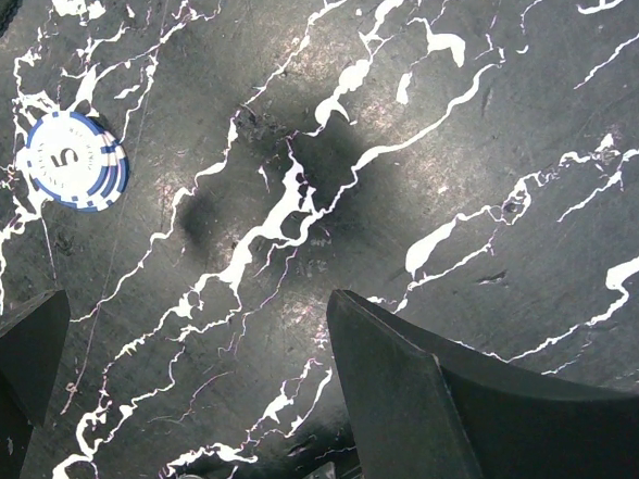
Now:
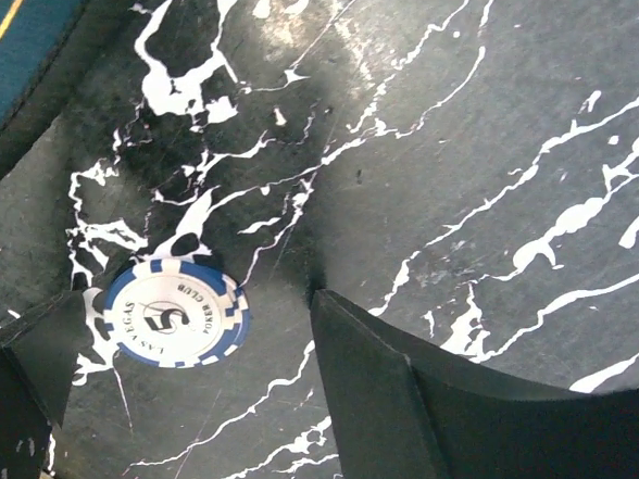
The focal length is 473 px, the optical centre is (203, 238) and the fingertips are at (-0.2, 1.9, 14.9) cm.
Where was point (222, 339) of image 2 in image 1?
[101, 175]
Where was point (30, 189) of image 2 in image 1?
out of view
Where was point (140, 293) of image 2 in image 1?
[46, 135]
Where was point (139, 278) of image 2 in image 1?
[45, 122]
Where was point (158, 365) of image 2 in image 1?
[67, 209]
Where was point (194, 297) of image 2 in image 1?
[80, 137]
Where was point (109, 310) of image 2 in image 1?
[28, 149]
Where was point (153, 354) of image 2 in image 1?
[57, 189]
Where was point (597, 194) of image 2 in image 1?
[362, 57]
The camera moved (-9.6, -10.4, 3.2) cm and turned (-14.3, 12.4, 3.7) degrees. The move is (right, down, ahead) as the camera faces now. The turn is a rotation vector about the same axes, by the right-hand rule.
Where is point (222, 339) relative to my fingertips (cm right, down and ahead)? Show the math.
Match in image 1: (101, 175)
Lens distortion: small
With the camera's turn undone = (101, 175) rotated by (14.3, -12.4, -3.7) degrees = (-34, 49)
Shift in y = 49 − 339 = -290 px
Pixels from centre = 49 − 238 = -189 px
Depth = (focal length × move down − pixels from centre × move ahead) / shift = (473 × (-10.4) − (-189) × 3.2) / (-290) = (-4919.2 − (-604.8)) / (-290) = -4314.4 / (-290) = 14.9 cm
Right of the camera = (x − centre x) × depth / focal length = (222 − 203) × 14.9 / 473 = 0.6 cm
Down from the camera = (y − centre y) × depth / focal length = (339 − 238) × 14.9 / 473 = 3.2 cm
Offset = (right, down, depth) − fingertips = (0.6, 3.2, 14.9) − (-0.2, 1.9, 14.9) = (0.8, 1.3, 0.0) cm
Between the fingers? yes
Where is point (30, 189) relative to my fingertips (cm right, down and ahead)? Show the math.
Match in image 1: out of view, so can't triangulate
Depth by eye ≈ 13.3 cm
Right of the camera = (x − centre x) × depth / focal length = (30 − 203) × 13.3 / 473 = -4.9 cm
Down from the camera = (y − centre y) × depth / focal length = (189 − 238) × 13.3 / 473 = -1.4 cm
Offset = (right, down, depth) − fingertips = (-4.9, -1.4, 13.3) − (-0.2, 1.9, 14.9) = (-4.7, -3.3, -1.6) cm
Between the fingers? no
